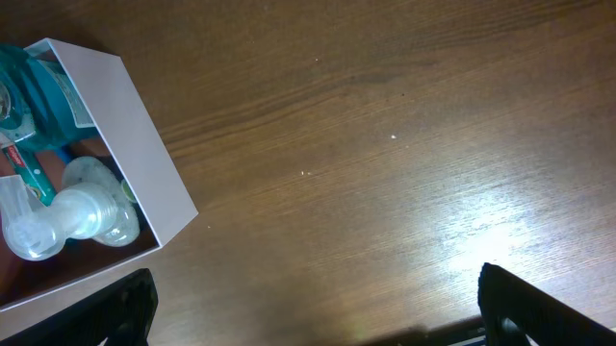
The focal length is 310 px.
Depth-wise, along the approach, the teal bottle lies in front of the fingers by 15 centimetres.
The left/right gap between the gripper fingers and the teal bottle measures 19 centimetres left.
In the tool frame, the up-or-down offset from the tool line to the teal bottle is 1 centimetre up.
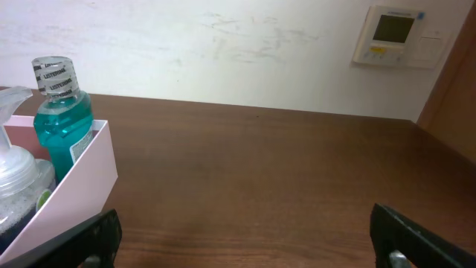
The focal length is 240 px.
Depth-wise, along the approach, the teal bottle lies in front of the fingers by 14 centimetres.
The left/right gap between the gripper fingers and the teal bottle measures 17 centimetres left.
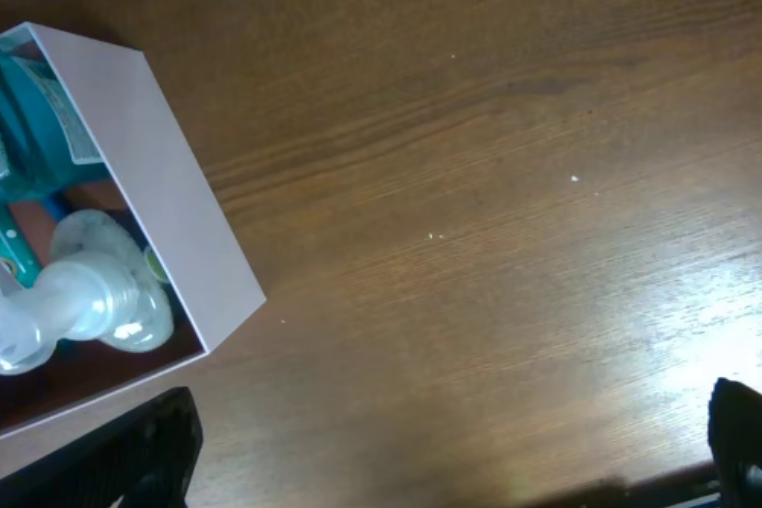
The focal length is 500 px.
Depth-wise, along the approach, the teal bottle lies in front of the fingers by 15 centimetres.
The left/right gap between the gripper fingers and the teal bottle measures 19 centimetres left.
